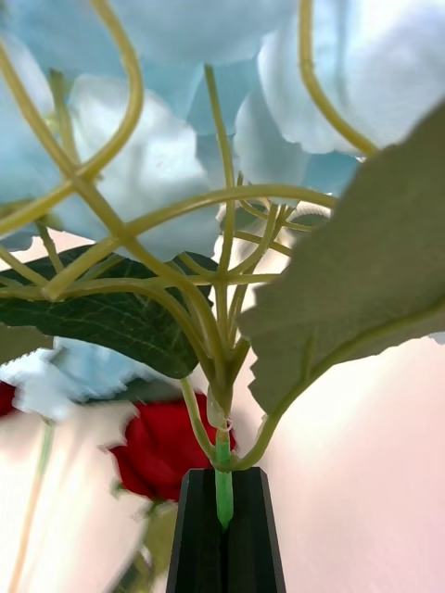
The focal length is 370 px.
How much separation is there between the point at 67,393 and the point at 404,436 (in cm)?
21.9

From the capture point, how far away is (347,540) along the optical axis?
226 mm

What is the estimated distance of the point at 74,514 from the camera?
28.6 cm

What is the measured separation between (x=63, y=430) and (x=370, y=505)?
249mm

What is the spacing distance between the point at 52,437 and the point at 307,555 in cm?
22.5

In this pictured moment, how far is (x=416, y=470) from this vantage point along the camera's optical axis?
0.752 ft

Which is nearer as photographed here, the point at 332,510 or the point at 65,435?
the point at 332,510

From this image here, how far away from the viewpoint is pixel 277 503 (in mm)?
246

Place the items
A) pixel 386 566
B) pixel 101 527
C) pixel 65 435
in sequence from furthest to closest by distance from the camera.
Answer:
pixel 65 435 > pixel 101 527 > pixel 386 566

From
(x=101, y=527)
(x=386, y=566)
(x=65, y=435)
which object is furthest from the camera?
(x=65, y=435)

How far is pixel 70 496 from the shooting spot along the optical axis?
29.3cm

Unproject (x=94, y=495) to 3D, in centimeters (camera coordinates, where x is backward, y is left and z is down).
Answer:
(-28.7, 9.8, 15.7)

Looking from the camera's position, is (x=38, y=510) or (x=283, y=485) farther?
(x=38, y=510)

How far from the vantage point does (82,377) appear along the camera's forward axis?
0.239 meters

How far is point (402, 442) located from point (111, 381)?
196 millimetres

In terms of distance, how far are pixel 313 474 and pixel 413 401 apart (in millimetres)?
84

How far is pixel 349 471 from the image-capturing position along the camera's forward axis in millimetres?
240

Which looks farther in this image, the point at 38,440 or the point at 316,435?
the point at 38,440

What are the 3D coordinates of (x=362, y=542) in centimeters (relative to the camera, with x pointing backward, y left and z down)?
(-22.3, -9.0, 15.2)

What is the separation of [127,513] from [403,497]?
0.639 ft

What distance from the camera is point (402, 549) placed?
0.216m

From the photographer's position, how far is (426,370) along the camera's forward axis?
25.0 centimetres

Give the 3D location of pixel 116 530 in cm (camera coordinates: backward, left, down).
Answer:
(-27.1, 7.6, 17.5)
